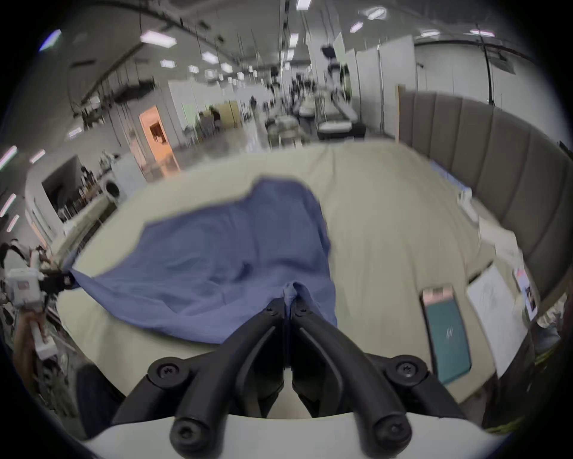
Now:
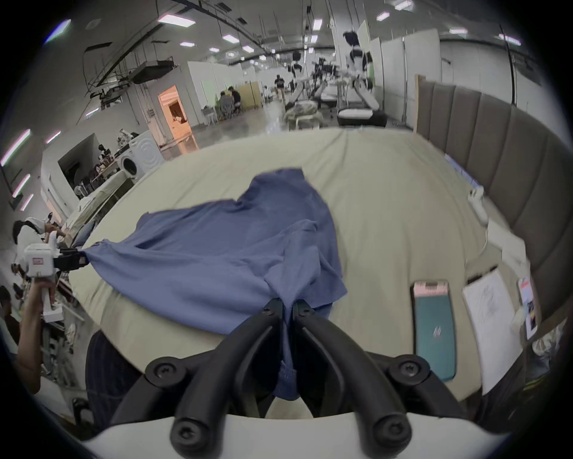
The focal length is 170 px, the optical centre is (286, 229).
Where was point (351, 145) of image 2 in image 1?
[339, 159]
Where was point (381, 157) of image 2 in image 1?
[370, 169]
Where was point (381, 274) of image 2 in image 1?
[390, 287]
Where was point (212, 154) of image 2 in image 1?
[198, 175]
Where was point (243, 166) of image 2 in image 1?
[232, 188]
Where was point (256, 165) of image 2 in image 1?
[246, 185]
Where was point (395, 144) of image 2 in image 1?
[380, 155]
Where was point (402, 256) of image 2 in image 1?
[407, 266]
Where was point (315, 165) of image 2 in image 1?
[307, 182]
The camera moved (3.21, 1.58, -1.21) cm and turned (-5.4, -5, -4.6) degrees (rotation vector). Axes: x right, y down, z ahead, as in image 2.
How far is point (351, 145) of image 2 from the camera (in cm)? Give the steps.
Match in image 1: (339, 159)
Lens distortion: too large to triangulate
Depth by eye ≈ 61.9 cm
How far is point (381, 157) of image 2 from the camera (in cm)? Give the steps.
Match in image 1: (370, 169)
Lens distortion: too large to triangulate
Depth by eye ≈ 51.6 cm
